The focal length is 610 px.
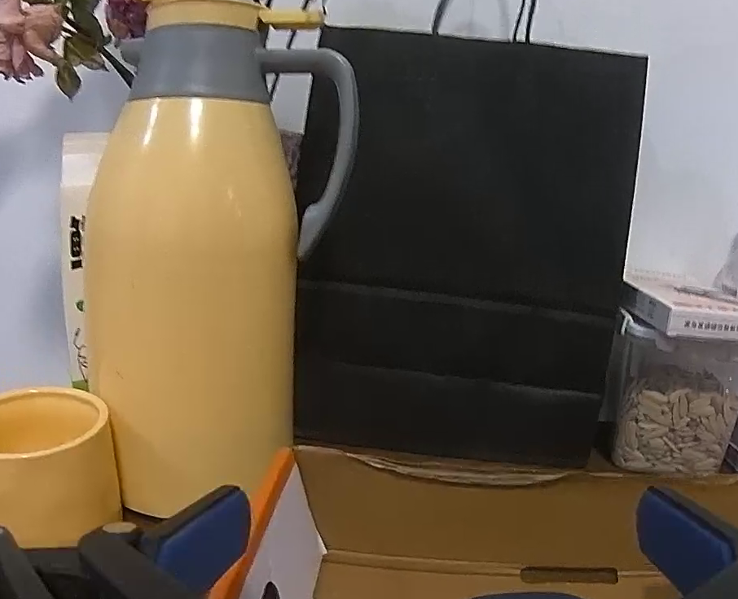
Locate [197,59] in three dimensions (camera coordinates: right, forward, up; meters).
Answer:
(-0.102, 0.324, 0.139)

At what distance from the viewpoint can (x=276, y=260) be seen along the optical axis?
35.5cm

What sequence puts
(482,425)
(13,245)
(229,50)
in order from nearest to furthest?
(229,50) < (482,425) < (13,245)

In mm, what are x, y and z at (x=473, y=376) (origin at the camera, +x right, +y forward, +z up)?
(80, 460, -59)

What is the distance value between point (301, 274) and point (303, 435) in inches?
5.17

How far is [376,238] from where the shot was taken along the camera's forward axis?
1.512 ft

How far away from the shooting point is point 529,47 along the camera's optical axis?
41.5 centimetres

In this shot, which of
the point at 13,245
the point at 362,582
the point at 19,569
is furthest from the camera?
the point at 13,245

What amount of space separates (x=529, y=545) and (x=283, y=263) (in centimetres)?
21.7

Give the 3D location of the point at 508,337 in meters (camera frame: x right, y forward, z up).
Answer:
(0.105, 0.451, -0.028)

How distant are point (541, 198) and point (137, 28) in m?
0.314

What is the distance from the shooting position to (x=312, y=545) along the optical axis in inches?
11.90

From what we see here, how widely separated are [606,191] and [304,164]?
22.8 centimetres

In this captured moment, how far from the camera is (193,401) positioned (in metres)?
0.337

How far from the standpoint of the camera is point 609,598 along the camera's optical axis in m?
0.288

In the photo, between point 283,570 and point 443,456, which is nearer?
point 283,570

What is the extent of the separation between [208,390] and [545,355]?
9.89 inches

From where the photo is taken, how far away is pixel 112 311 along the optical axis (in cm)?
32.9

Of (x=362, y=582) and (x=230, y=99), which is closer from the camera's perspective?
(x=362, y=582)

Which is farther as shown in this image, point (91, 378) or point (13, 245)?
point (13, 245)

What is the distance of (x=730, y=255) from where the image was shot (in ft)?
1.695

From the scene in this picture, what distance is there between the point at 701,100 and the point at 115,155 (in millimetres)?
500

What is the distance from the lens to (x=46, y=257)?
2.046 ft
